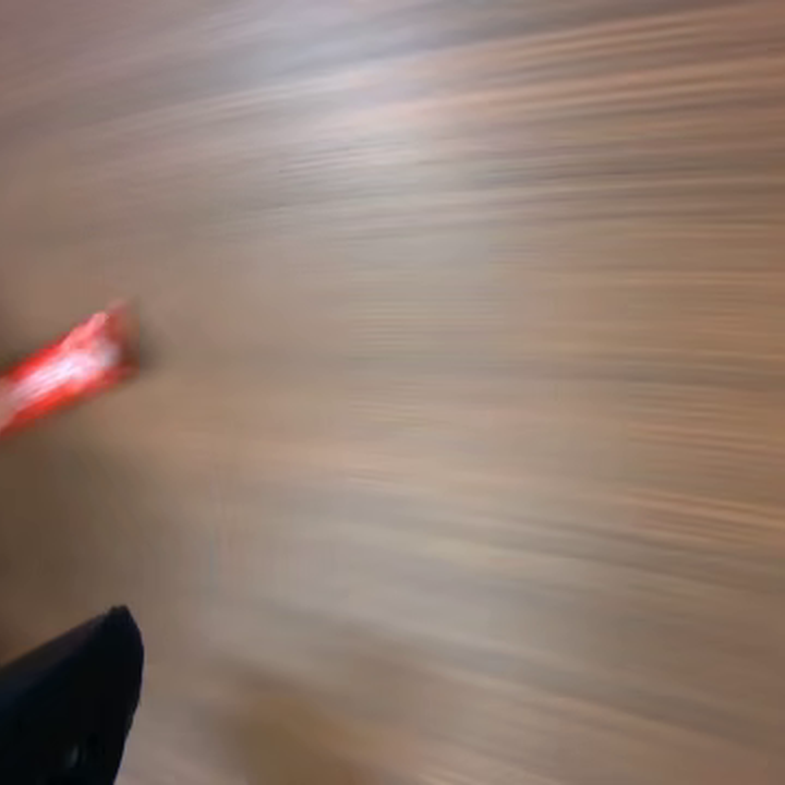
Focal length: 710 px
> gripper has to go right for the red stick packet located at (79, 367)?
nope
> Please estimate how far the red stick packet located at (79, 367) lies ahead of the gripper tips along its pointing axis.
23 cm or so.
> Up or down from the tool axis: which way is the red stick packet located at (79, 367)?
It's down.
